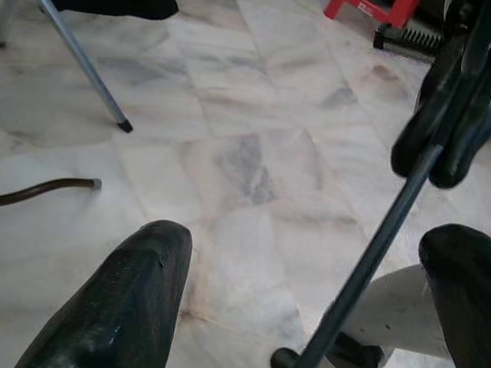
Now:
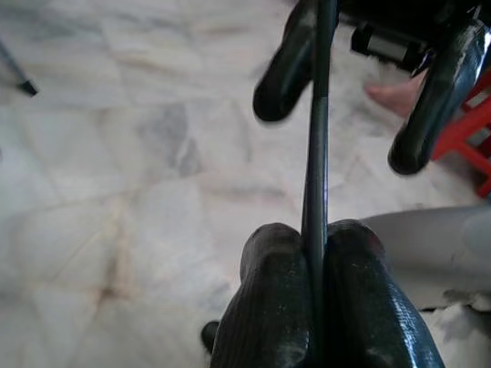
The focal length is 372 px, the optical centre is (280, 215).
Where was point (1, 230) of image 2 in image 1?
[99, 253]
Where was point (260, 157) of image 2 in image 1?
[331, 184]
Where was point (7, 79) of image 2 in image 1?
[110, 119]
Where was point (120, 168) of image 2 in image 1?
[200, 197]
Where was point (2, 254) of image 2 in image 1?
hidden
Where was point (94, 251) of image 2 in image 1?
hidden
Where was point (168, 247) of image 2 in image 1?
[242, 272]
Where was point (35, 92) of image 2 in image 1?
[131, 129]
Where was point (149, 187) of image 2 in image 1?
[225, 214]
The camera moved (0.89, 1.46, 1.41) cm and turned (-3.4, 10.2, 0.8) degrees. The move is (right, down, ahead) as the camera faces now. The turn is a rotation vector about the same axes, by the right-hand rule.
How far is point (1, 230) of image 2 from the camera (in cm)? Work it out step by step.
Same point in image 1: (99, 253)
Lens distortion: small
Without the rotation = (99, 253) rotated by (3.4, -10.2, -0.8) degrees = (10, 237)
Parallax in x = 10 - 1 = 9 px, too small to triangulate
Depth ≈ 77.2 cm
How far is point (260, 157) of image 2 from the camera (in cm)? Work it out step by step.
Same point in image 1: (331, 184)
Lens distortion: small
Without the rotation = (331, 184) rotated by (3.4, -10.2, -0.8) degrees = (264, 162)
Parallax in y = 162 - 157 = 5 px, too small to triangulate
Depth ≈ 110.5 cm
